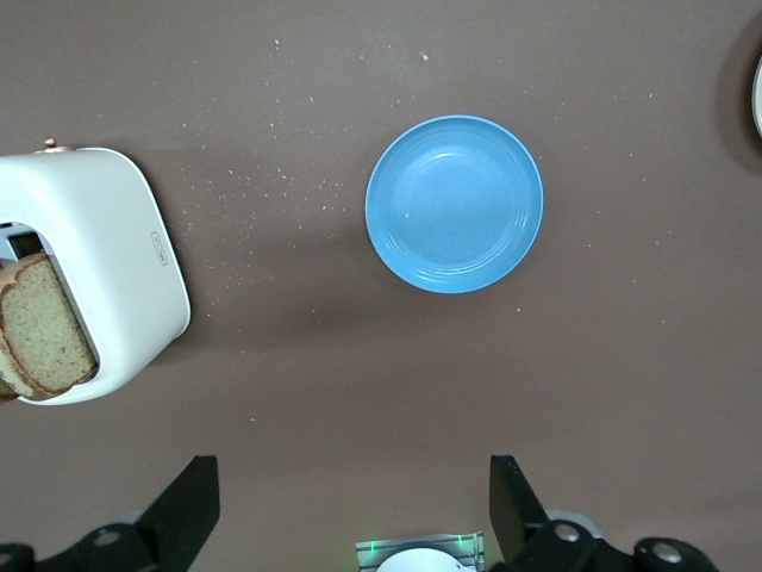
**Question:** offset fingertips→the round blue plate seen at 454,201, gripper frame, all three axes
(Unit: cm)
**Answer:** right by 8.8 cm, then up by 13.1 cm, then forward by 37.5 cm

**Question:** Still short of the slice seen at 45,356 after the jaws advance 30 cm straight ahead? Reply YES or NO.
**Answer:** NO

**Question:** Which direction, left or right, aligns the end effector with the slice seen at 45,356?
**Answer:** left

